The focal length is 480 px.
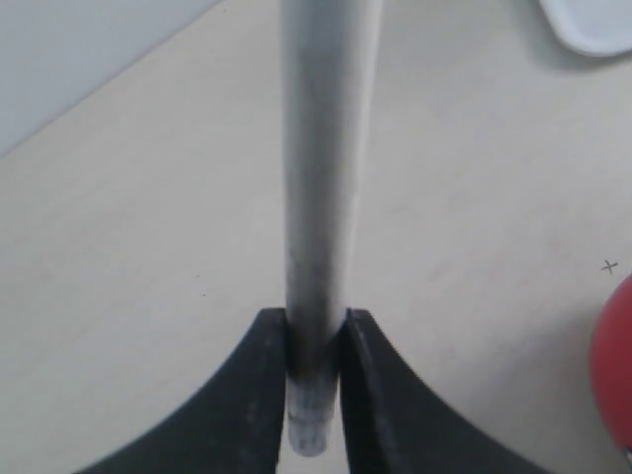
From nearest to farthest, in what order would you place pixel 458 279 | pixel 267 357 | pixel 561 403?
1. pixel 267 357
2. pixel 561 403
3. pixel 458 279

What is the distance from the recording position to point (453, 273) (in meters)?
0.321

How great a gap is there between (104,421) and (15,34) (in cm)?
31.0

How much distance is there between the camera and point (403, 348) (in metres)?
0.314

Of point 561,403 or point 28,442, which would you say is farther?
point 28,442

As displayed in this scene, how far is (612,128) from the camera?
32.4cm

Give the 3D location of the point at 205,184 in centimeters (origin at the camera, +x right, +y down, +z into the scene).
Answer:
(-9.0, -2.6, 40.2)

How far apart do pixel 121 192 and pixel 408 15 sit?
0.934 ft

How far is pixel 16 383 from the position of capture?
38.8 centimetres

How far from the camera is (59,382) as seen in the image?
0.377 m

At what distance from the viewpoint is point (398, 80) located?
38.3cm

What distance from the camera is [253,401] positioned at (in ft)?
0.249

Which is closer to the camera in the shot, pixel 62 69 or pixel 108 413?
pixel 108 413

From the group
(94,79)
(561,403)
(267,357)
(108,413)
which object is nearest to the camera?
(267,357)

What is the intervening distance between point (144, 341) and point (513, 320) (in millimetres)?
262

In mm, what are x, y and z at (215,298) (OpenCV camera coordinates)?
(-74, 63, 364)

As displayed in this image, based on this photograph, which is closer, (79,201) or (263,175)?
(263,175)

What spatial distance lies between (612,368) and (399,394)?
0.185m

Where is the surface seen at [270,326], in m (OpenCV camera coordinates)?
(-0.009, 0.024, 0.103)

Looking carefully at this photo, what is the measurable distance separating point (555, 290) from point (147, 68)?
397 mm

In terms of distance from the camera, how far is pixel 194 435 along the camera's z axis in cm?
6.6

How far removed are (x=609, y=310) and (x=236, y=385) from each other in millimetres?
216

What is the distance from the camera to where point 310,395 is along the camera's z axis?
0.372ft
